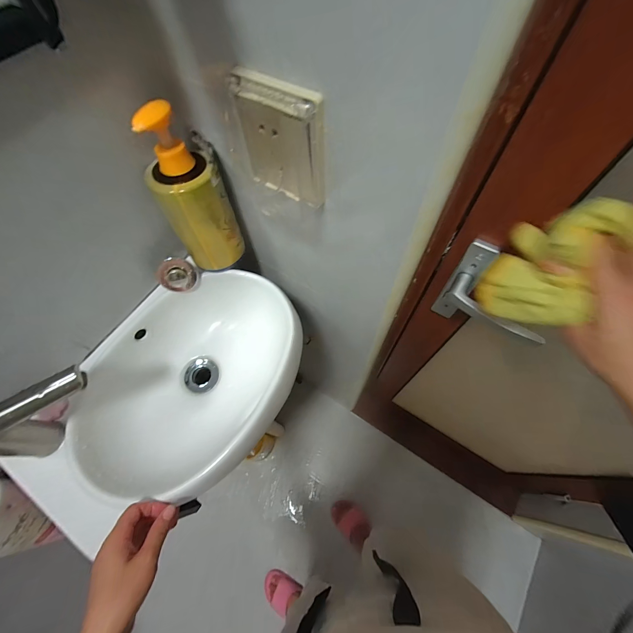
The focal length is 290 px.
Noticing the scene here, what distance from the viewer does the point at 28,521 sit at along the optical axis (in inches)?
15.78

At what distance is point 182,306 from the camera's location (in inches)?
19.69

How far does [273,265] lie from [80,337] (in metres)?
0.321

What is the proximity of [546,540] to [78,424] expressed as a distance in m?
1.442

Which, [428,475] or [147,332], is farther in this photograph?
[428,475]

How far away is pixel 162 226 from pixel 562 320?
1.765ft

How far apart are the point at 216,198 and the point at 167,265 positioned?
14.9cm

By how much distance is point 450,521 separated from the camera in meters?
1.104

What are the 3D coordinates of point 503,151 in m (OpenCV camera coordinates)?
(0.182, -0.160, 0.285)

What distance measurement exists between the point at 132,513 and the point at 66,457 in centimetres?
13.8

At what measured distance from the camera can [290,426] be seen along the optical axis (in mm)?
1242

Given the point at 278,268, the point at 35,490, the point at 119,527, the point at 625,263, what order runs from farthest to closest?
the point at 278,268 > the point at 35,490 > the point at 119,527 > the point at 625,263

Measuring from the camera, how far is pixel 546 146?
0.879 ft

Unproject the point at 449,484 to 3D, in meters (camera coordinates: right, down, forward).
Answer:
(0.518, 0.656, 1.141)

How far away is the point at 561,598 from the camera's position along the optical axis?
87.7 centimetres

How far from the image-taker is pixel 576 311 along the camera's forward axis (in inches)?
10.31

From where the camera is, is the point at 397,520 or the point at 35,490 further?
the point at 397,520

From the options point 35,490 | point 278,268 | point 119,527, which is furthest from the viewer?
point 278,268

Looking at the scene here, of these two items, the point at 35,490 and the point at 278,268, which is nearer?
the point at 35,490

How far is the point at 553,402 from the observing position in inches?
38.49

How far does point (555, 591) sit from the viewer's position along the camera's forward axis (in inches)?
35.60

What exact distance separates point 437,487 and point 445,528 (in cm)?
13.5

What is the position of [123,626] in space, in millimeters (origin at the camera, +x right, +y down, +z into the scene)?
(-174, 278, 263)
